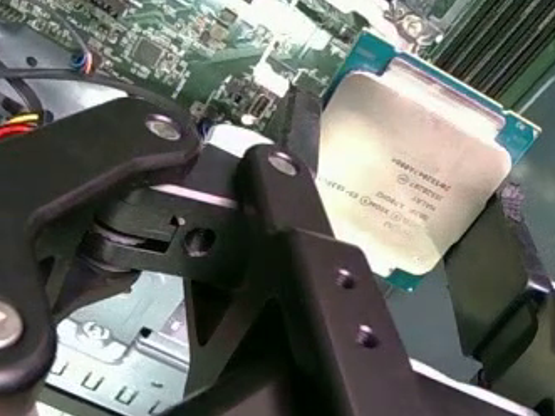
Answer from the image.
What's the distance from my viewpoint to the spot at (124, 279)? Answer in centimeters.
10.4

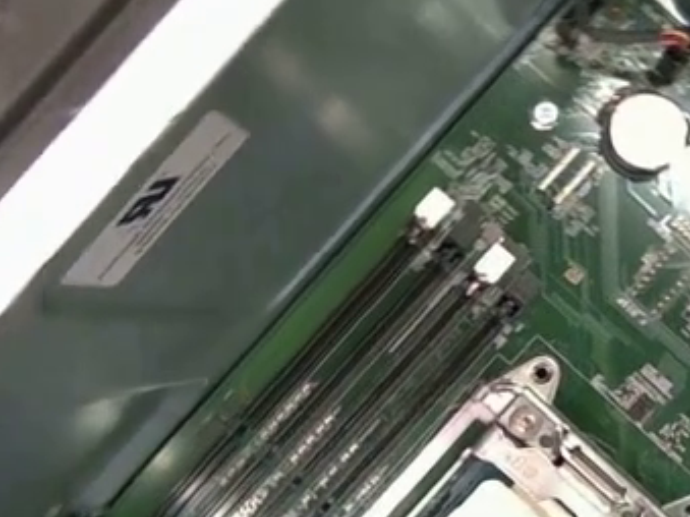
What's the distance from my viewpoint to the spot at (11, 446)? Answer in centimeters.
14.4

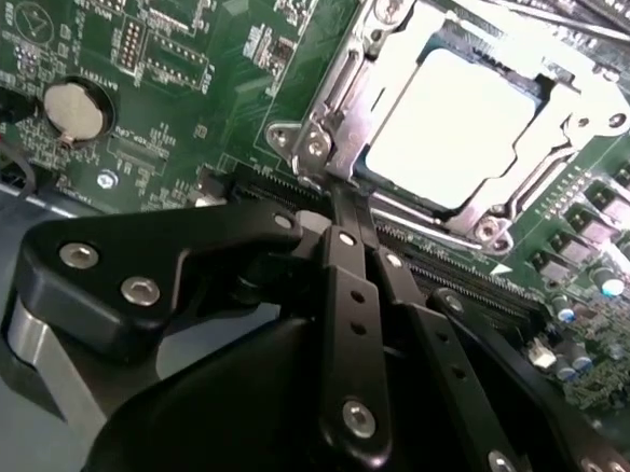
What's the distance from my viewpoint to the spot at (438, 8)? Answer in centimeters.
11.8

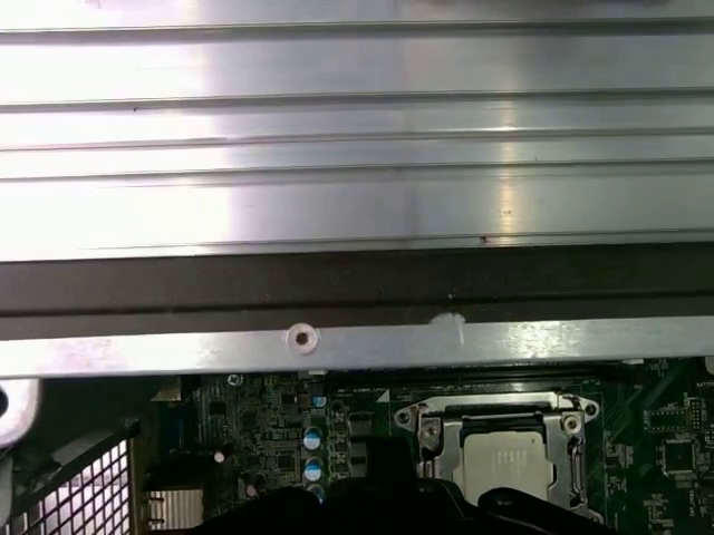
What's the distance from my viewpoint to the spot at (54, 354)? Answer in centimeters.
6.7

